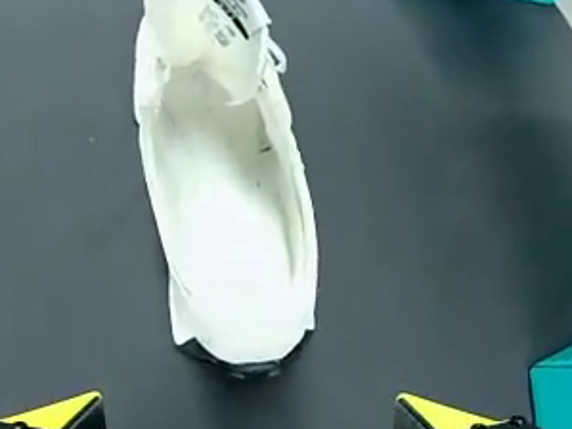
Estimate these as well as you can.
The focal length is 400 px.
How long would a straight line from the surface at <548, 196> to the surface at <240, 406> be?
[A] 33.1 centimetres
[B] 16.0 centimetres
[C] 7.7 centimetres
[A]

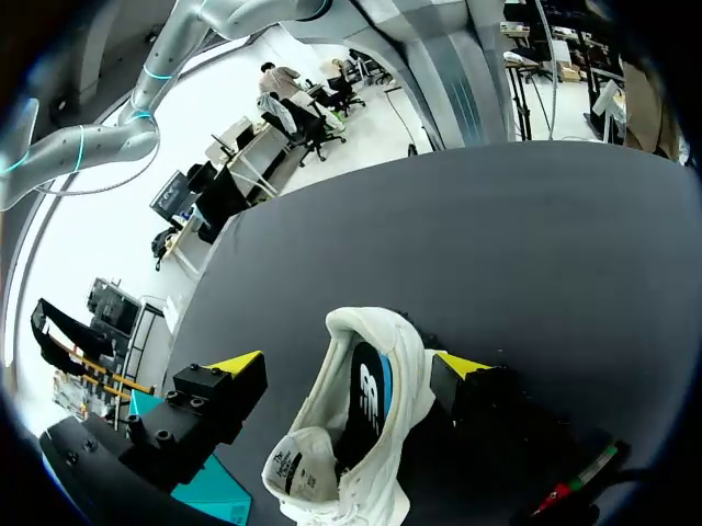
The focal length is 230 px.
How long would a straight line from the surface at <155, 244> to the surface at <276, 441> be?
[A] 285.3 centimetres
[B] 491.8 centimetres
[A]

